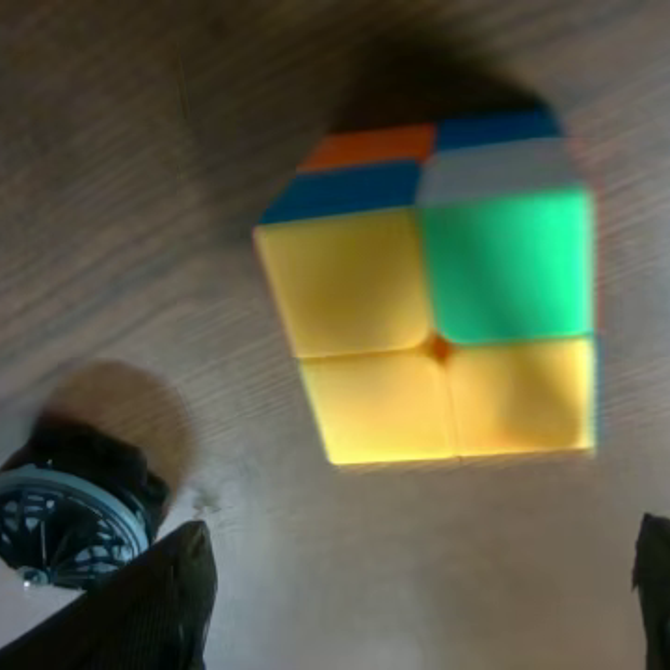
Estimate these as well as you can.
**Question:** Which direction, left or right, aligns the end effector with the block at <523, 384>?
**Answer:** Right

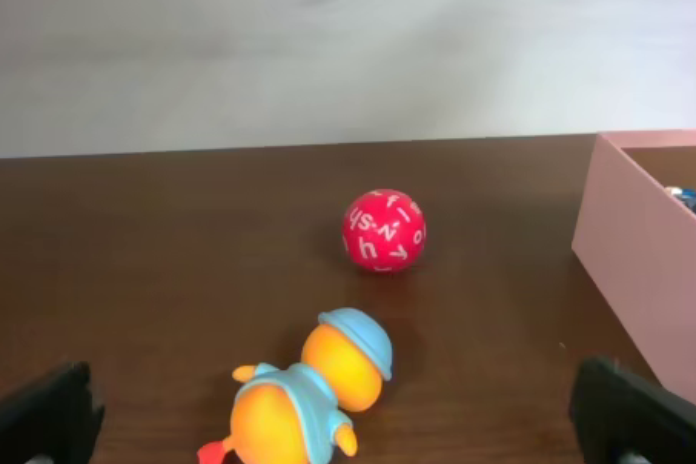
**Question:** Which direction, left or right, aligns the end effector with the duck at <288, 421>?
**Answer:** Left

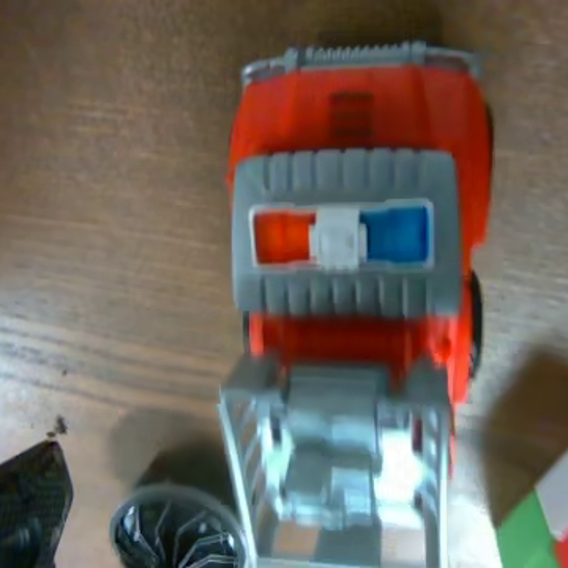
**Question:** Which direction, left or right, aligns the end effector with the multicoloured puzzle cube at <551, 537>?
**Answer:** Right

